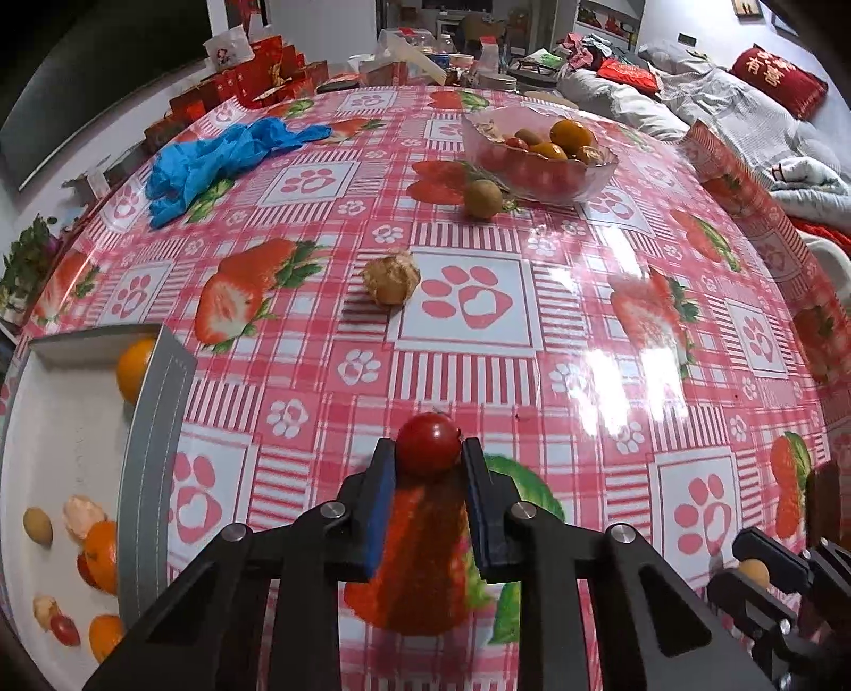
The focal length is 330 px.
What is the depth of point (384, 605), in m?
0.10
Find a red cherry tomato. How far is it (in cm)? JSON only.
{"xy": [430, 437], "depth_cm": 11.5}
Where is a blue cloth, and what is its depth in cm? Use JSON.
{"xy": [187, 169], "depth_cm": 23.7}
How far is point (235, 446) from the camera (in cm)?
12.8
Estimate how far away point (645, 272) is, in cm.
18.7
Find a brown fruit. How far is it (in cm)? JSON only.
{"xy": [483, 197], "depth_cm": 18.9}
